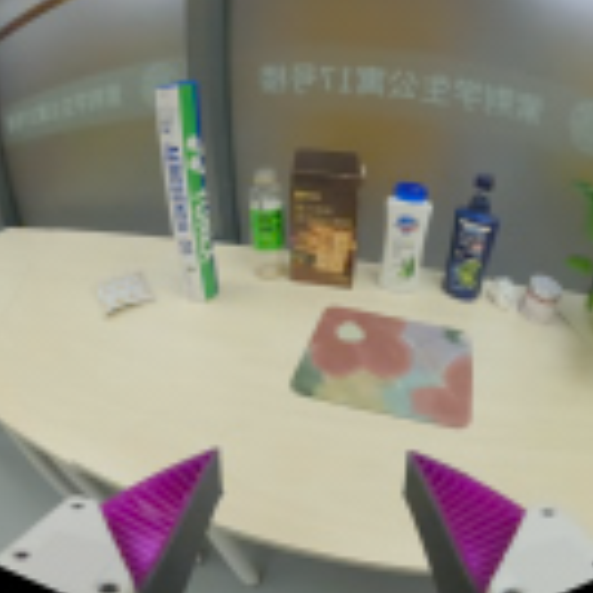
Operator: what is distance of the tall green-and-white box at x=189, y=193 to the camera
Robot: The tall green-and-white box at x=189, y=193 sits about 0.581 metres away.
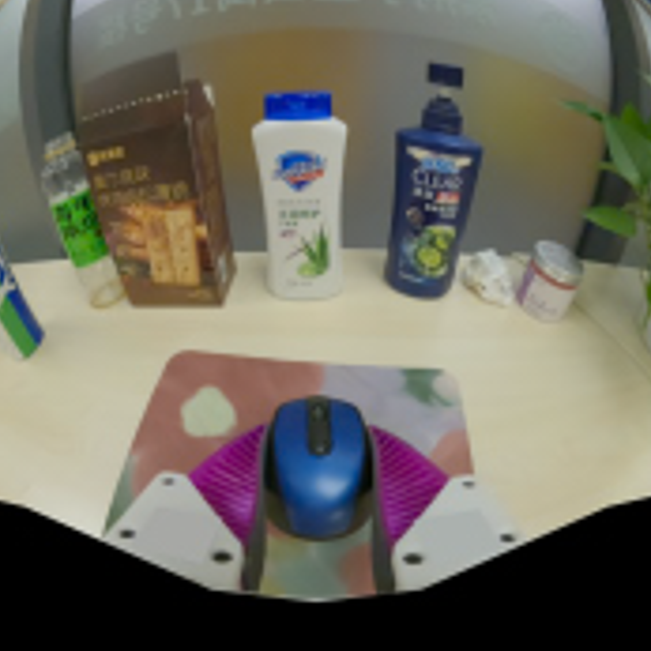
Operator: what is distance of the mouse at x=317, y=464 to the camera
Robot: The mouse at x=317, y=464 sits about 0.121 metres away.
